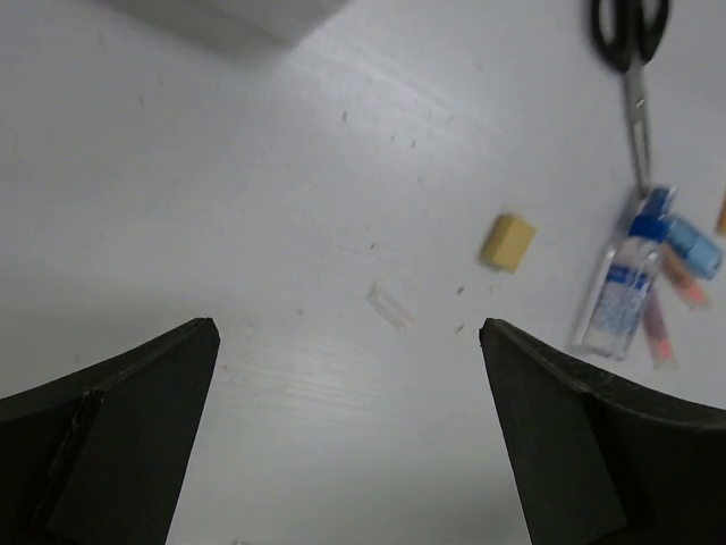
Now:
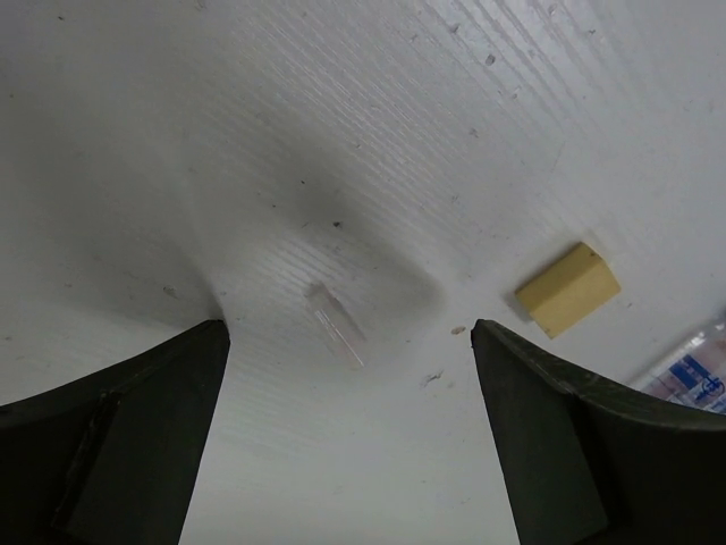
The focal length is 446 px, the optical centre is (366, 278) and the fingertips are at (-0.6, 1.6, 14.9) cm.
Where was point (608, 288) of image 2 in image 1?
[529, 232]
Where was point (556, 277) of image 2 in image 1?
[497, 236]
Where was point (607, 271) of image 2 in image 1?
[522, 222]
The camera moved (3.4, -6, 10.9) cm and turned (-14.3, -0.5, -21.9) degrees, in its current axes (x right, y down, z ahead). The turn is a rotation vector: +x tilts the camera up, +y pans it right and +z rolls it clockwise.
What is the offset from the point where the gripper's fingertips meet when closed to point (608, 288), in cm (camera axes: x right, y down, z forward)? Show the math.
Same point in image 1: (529, 232)
Lens distortion: small
With the camera's turn undone = (529, 232) rotated by (14.3, 0.5, 21.9) degrees = (567, 186)
Disparity in y = 186 - 288 = -102 px
Pixels from centre = 186 - 278 = -92 px
Depth = (focal length * move down - pixels from centre * move ahead) / disparity = (446 * (-6) - (-92) * 10.9) / (-102) = (-2676 - (-1002.8)) / (-102) = -1673.2 / (-102) = 16.4 cm
Right of the camera = (x - centre x) * depth / focal length = (608 - 366) * 16.4 / 446 = 8.9 cm
Down from the camera = (y - centre y) * depth / focal length = (288 - 278) * 16.4 / 446 = 0.4 cm
From the fingertips = (right, down, depth) - fingertips = (8.9, 0.4, 16.4) - (-0.6, 1.6, 14.9) = (9.5, -1.2, 1.5) cm
Is that point where the fingertips would close? no
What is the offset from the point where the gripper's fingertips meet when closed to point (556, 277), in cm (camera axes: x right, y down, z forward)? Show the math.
Same point in image 1: (497, 236)
Lens distortion: small
With the camera's turn undone = (497, 236) rotated by (14.3, 0.5, 21.9) degrees = (535, 178)
Disparity in y = 178 - 277 = -99 px
Pixels from centre = 178 - 278 = -100 px
Depth = (focal length * move down - pixels from centre * move ahead) / disparity = (446 * (-6) - (-100) * 10.9) / (-99) = (-2676 - (-1090)) / (-99) = -1586 / (-99) = 16.0 cm
Right of the camera = (x - centre x) * depth / focal length = (556 - 366) * 16.0 / 446 = 6.8 cm
Down from the camera = (y - centre y) * depth / focal length = (277 - 278) * 16.0 / 446 = 0.0 cm
From the fingertips = (right, down, depth) - fingertips = (6.8, 0.0, 16.0) - (-0.6, 1.6, 14.9) = (7.4, -1.6, 1.1) cm
Is that point where the fingertips would close? no
